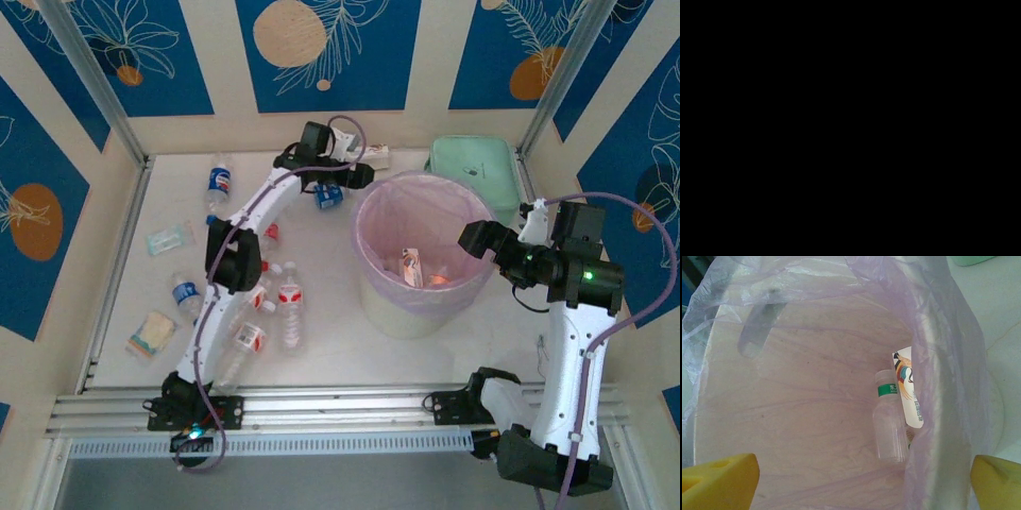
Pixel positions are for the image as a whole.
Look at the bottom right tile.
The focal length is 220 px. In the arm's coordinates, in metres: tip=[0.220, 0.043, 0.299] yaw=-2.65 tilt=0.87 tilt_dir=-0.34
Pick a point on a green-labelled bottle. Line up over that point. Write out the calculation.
Green-labelled bottle: at (888, 427)
Where the gripper would land: (989, 431)
Gap right in the picture ~ -0.143 m
Gap up in the picture ~ 0.002 m
Picture right, in the arm's axes = (cos(yaw), sin(yaw)) = (cos(-2.65), sin(-2.65)) = (-0.882, -0.472)
Picture up, in the arm's axes = (-sin(yaw), cos(yaw)) = (0.472, -0.882)
Move = gap right * picture right + gap up * picture up = -0.143 * (-0.882, -0.472) + 0.002 * (0.472, -0.882) = (0.127, 0.066) m
Target = tip + move = (0.220, 0.043) + (0.127, 0.066) = (0.347, 0.109) m
Distance to move = sqrt(0.127**2 + 0.066**2) = 0.143 m
Lined up to begin with (within 0.02 m)? 0.143 >= 0.02, so no
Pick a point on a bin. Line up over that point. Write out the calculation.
Bin: at (795, 391)
Where the gripper would land: (989, 431)
Gap right in the picture ~ -0.203 m
Gap up in the picture ~ 0.054 m
Picture right, in the arm's axes = (cos(yaw), sin(yaw)) = (cos(-2.65), sin(-2.65)) = (-0.882, -0.472)
Picture up, in the arm's axes = (-sin(yaw), cos(yaw)) = (0.472, -0.882)
Move = gap right * picture right + gap up * picture up = -0.203 * (-0.882, -0.472) + 0.054 * (0.472, -0.882) = (0.205, 0.048) m
Target = tip + move = (0.220, 0.043) + (0.205, 0.048) = (0.425, 0.091) m
Distance to move = sqrt(0.205**2 + 0.048**2) = 0.211 m
Lined up to begin with (within 0.02 m)? 0.211 >= 0.02, so no
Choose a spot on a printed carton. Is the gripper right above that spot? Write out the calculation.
Printed carton: at (907, 391)
Where the gripper would land: (989, 431)
Gap right in the picture ~ -0.091 m
Gap up in the picture ~ 0.058 m
Picture right, in the arm's axes = (cos(yaw), sin(yaw)) = (cos(-2.65), sin(-2.65)) = (-0.882, -0.472)
Picture up, in the arm's axes = (-sin(yaw), cos(yaw)) = (0.472, -0.882)
Move = gap right * picture right + gap up * picture up = -0.091 * (-0.882, -0.472) + 0.058 * (0.472, -0.882) = (0.108, -0.008) m
Target = tip + move = (0.220, 0.043) + (0.108, -0.008) = (0.328, 0.035) m
Distance to move = sqrt(0.108**2 + (-0.008)**2) = 0.108 m
Lined up (within 0.02 m)? 0.108 >= 0.02, so no
